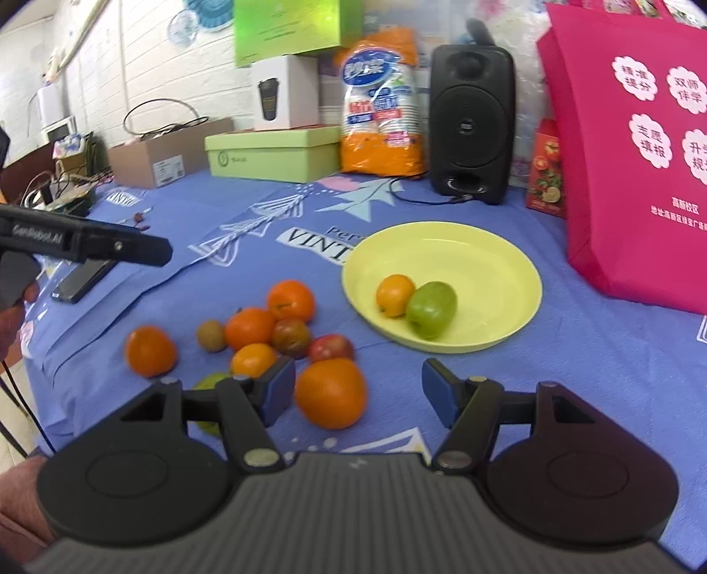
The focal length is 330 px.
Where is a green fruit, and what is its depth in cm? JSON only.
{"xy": [431, 309], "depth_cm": 23.8}
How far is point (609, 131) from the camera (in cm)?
25.3
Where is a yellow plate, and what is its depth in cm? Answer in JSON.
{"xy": [497, 284], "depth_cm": 29.9}
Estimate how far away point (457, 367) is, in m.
0.225
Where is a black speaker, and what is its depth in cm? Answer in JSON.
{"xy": [472, 82], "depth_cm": 36.3}
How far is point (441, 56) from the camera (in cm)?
36.8
